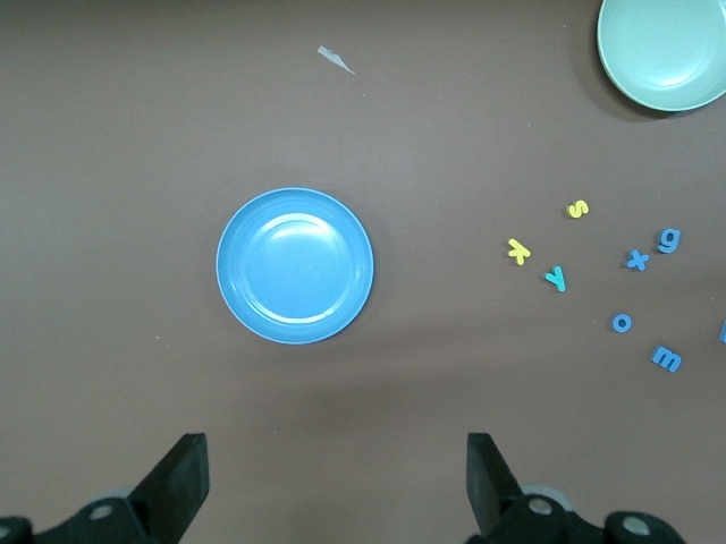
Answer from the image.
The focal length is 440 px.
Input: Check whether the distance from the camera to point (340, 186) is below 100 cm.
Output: Yes
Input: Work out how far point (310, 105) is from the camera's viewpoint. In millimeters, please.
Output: 559 mm
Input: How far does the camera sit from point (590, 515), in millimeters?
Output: 611 mm
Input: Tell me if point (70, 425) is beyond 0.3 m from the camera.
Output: Yes
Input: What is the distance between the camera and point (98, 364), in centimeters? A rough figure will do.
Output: 58 cm
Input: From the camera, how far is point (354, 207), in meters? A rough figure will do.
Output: 0.57 m
